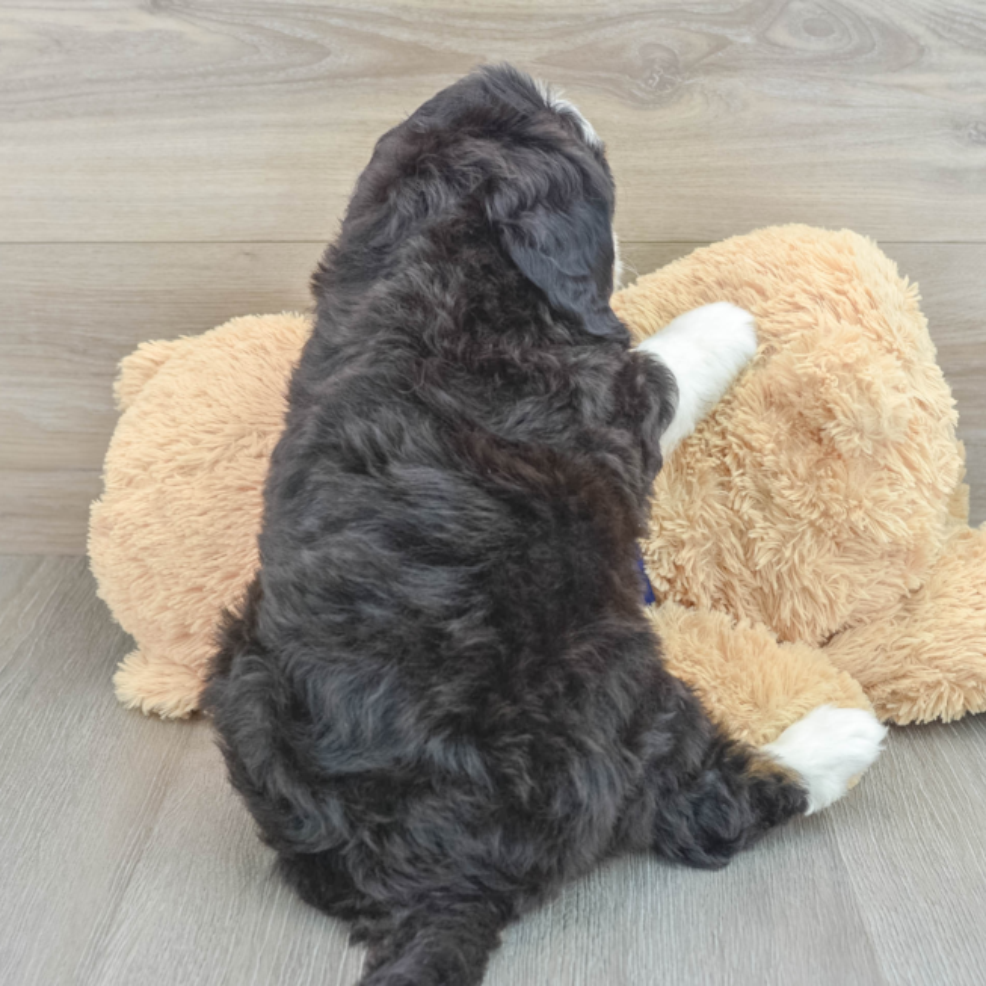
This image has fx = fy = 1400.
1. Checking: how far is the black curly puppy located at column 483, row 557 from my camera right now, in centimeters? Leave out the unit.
55.8
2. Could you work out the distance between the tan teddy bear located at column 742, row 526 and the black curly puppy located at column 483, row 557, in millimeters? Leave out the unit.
166
